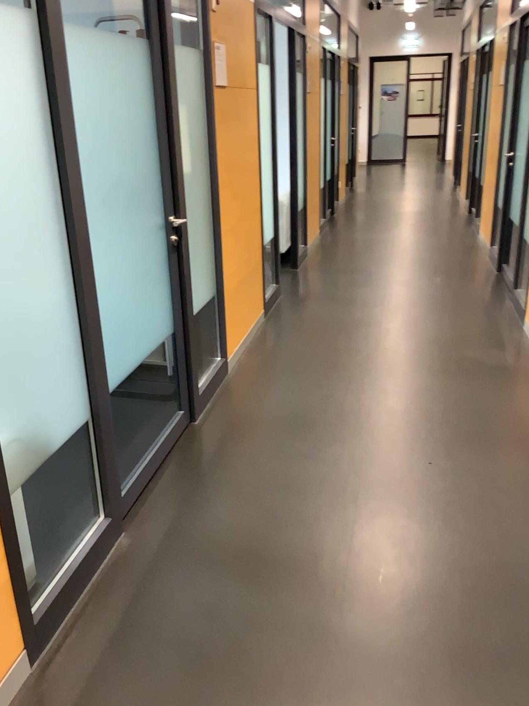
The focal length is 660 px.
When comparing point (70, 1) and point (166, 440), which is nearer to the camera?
point (166, 440)

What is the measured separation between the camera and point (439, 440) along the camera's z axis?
3032mm

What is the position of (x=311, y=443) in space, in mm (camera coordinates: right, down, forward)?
(220, 420, 3044)

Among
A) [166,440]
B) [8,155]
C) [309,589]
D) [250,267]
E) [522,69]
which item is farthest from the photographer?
[522,69]

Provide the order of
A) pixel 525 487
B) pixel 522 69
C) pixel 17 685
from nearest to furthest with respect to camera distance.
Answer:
pixel 17 685 < pixel 525 487 < pixel 522 69

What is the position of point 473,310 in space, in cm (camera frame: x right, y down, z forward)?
(152, -31, 479)

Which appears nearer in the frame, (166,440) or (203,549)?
(203,549)

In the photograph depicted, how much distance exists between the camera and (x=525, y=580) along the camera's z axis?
2.15 metres

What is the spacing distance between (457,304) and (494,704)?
3560 millimetres

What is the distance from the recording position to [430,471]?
278 centimetres

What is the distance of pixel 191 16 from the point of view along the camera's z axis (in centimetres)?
319

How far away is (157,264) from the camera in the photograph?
110 inches

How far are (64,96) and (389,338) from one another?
2874 mm

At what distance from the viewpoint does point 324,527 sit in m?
2.45

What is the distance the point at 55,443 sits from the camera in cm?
203

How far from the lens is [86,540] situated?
7.40 feet

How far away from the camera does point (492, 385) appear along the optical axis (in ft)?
11.8

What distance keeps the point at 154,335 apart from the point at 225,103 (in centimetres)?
163

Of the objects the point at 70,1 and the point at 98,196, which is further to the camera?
the point at 70,1

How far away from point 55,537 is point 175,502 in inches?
20.3

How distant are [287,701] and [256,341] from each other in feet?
9.09

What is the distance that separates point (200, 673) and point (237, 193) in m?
2.78

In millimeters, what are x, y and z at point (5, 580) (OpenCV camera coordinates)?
(-680, 597, 1740)
